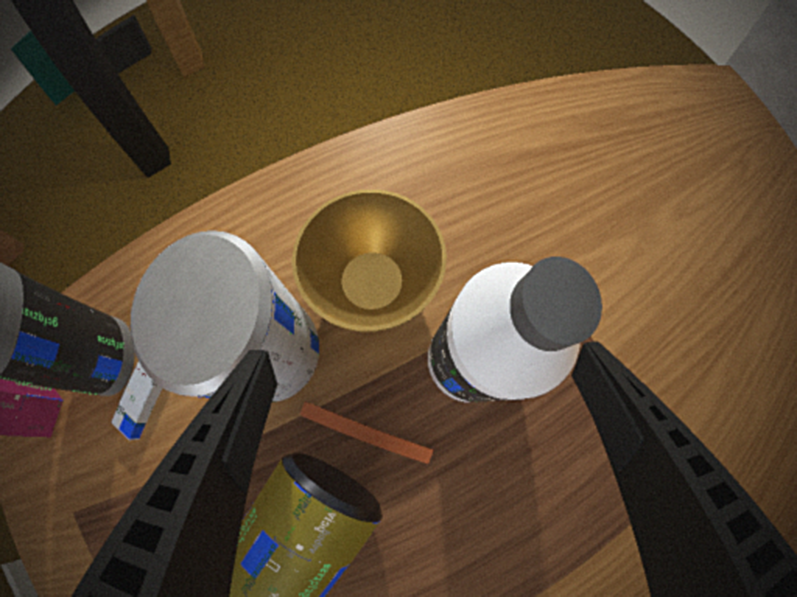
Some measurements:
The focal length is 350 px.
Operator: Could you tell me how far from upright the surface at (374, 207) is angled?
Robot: 19°
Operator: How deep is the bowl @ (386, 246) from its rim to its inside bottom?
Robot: 45 mm
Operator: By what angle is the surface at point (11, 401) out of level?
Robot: 89°
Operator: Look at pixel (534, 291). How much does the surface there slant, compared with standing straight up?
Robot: 90°
